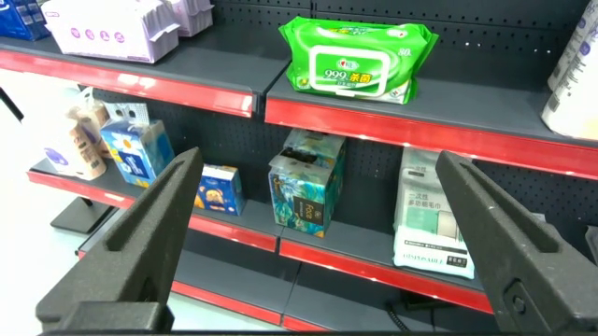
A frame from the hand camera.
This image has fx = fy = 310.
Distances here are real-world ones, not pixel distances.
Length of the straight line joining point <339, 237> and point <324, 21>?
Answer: roughly 0.490 meters
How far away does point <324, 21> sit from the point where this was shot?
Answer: roughly 0.466 meters
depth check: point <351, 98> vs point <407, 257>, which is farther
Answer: point <407, 257>
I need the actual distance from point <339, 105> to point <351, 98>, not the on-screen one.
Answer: roughly 0.031 meters
